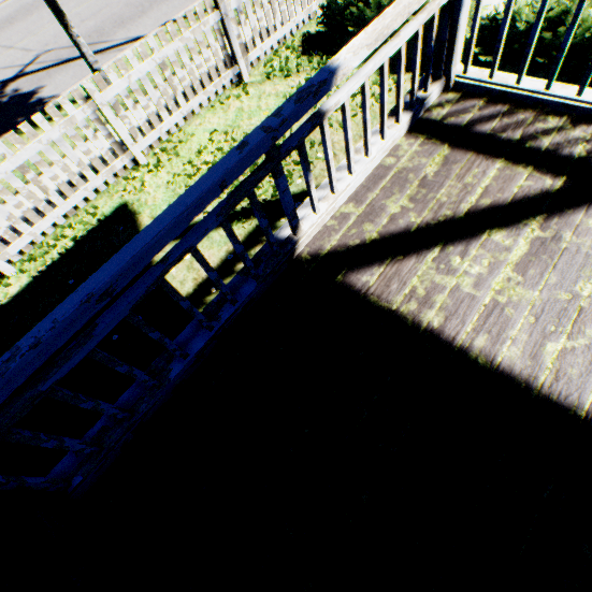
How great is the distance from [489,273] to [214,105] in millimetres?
5718

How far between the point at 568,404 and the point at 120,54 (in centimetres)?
1021

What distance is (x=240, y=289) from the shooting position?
271 centimetres

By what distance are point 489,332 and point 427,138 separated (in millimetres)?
2068

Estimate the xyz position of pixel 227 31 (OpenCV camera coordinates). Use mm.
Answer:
(-1117, -4355, 5802)

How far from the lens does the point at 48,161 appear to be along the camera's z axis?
6310 mm

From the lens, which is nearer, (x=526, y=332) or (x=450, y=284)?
(x=526, y=332)

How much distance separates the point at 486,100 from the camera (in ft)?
11.1

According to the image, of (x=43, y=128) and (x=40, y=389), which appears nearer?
(x=40, y=389)

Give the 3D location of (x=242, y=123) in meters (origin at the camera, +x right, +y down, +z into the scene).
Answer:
(-0.88, -2.89, 5.85)

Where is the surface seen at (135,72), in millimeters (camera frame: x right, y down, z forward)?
(-2286, -3212, 5118)

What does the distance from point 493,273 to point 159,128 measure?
554 cm

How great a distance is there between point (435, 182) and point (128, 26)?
396 inches

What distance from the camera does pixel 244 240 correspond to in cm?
450

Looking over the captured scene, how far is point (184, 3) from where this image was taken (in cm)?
911

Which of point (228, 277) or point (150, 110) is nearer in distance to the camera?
point (228, 277)

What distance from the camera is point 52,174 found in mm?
4975

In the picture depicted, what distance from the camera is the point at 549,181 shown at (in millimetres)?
2737

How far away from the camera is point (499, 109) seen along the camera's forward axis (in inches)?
129

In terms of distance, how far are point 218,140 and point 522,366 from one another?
17.5 feet

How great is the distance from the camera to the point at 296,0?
657 cm

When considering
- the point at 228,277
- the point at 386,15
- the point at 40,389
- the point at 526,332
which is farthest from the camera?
the point at 228,277

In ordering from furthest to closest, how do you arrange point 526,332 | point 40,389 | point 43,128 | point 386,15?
1. point 43,128
2. point 386,15
3. point 526,332
4. point 40,389
